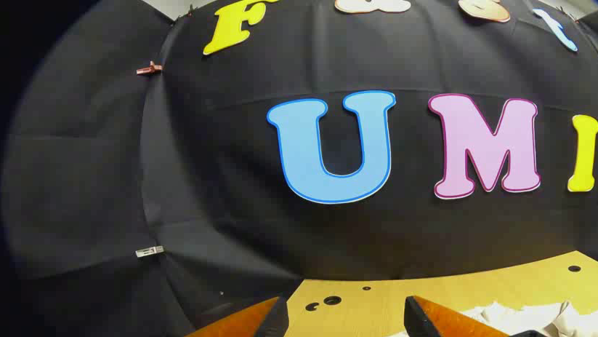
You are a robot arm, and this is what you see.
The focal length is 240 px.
Tell me the distance from the camera to the point at (213,211). Roughly is fine.
Around 745mm.

Of the two, the point at (168,215) and the point at (381,61), which one is farther back?
The point at (168,215), it's more distant.

Could you tell me how far apart the point at (453,191) and the point at (381,61) really are? Roughly is fine.
Somewhere around 439mm.

What's the depth of the point at (453,191) in this frame? Roughly is fine.
About 508mm from the camera.

From where this photo was taken, how far away is the point at (340,259)? Roughly is fine.
Looks like 660mm.

the depth at the point at (466,188)? Roughly is fine.
About 494mm from the camera.

Depth estimate for the point at (408,250), please. Roughly is fine.
The point at (408,250) sits about 584mm away.

Please compute the straight-line distance between the point at (213,211) and the point at (340,259). Roughly is fine.
Approximately 455mm.

